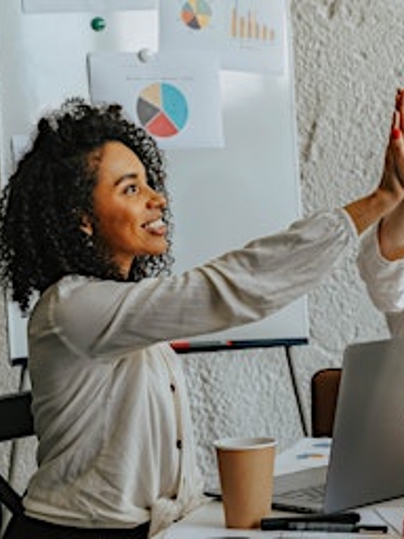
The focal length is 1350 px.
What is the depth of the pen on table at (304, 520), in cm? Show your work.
Endpoints: (260, 521), (359, 521)
Physical size ≈ 11.4 cm
Size in the image = 359 - 260 = 99 px
Depth = focal length × physical size / size in the image = 1350 × 11.4 / 99 = 155.5 cm
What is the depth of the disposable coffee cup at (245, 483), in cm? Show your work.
Endpoints: (245, 437), (245, 529)
Physical size ≈ 10.4 cm
Size in the image = 529 - 437 = 92 px
Depth = focal length × physical size / size in the image = 1350 × 10.4 / 92 = 152.6 cm
